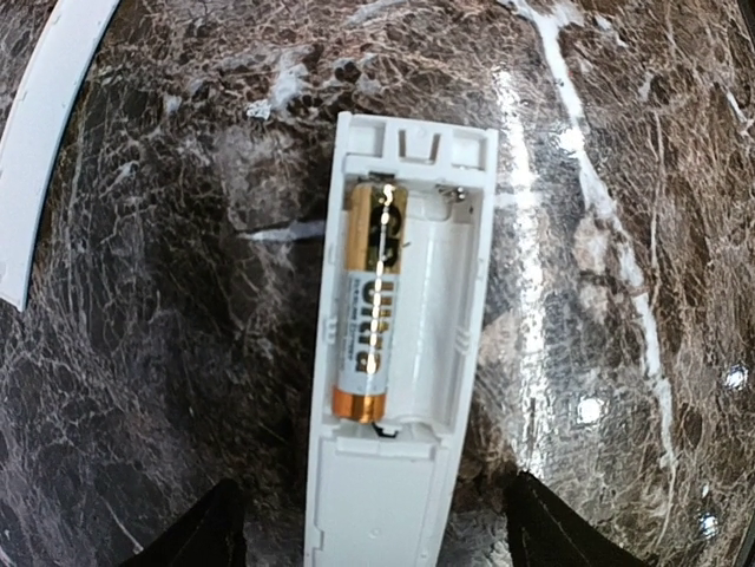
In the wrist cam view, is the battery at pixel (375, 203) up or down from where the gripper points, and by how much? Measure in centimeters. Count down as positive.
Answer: -7.2
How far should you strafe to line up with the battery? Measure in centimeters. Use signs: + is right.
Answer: -0.1
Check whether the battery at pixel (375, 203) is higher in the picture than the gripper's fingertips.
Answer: yes
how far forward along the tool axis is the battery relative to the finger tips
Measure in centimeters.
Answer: 0.6
